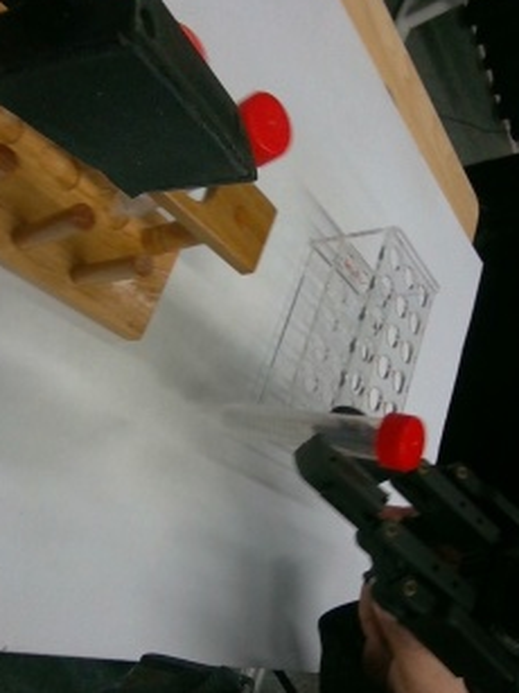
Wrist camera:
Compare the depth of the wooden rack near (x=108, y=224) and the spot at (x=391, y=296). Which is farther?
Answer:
The spot at (x=391, y=296) is further away.
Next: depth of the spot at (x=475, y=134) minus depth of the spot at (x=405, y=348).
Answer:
Estimated 1774 mm.
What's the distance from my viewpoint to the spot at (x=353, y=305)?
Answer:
Its depth is about 364 mm.
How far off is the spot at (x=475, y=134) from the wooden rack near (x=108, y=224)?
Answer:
About 2288 mm.
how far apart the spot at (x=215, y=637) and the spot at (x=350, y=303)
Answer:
Estimated: 249 mm.
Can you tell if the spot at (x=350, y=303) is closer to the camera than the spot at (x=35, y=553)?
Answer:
No
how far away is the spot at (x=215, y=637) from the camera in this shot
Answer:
316 mm or so.
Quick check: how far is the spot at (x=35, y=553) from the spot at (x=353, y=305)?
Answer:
258 mm or so.
